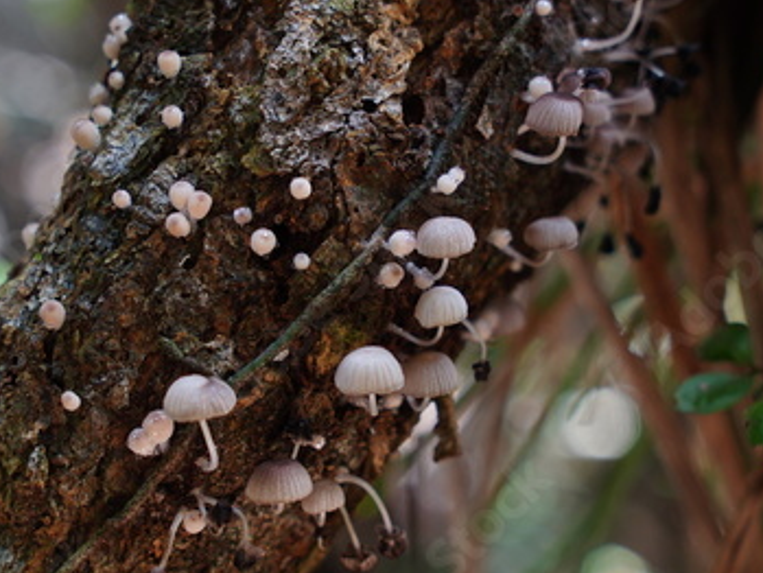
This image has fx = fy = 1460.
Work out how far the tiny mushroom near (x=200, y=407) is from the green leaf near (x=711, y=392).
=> The vector from the tiny mushroom near (x=200, y=407) to the green leaf near (x=711, y=392) has a length of 11.7 centimetres.
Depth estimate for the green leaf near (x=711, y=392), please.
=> The distance between the camera and the green leaf near (x=711, y=392) comes out to 30.0 centimetres.
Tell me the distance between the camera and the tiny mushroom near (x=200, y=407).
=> The tiny mushroom near (x=200, y=407) lies at roughly 23.8 centimetres from the camera.
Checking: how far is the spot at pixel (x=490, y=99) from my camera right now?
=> The distance between the lens and the spot at pixel (x=490, y=99) is 26.9 centimetres.
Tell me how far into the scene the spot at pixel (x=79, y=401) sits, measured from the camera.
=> In camera coordinates, the spot at pixel (x=79, y=401) has a depth of 25.2 centimetres.
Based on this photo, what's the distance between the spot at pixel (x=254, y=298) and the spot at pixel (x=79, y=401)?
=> The real-world distance between the spot at pixel (x=254, y=298) and the spot at pixel (x=79, y=401) is approximately 3.5 centimetres.
